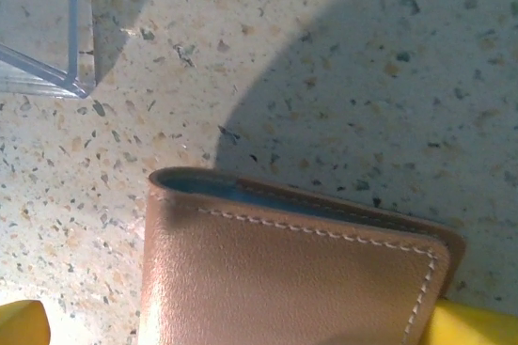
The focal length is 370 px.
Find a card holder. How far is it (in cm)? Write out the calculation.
Pixel: (287, 301)
Endpoints: (143, 284), (435, 303)
Size in the image = sqrt((435 - 143)^2 + (303 - 284)^2) = 293 px
Real size: about 7.0 cm
Depth = focal length * real size / size in the image = 370 * 7.0 / 293 = 8.8 cm
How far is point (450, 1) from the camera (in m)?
0.08
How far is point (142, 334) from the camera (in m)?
0.10
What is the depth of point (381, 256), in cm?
8.0
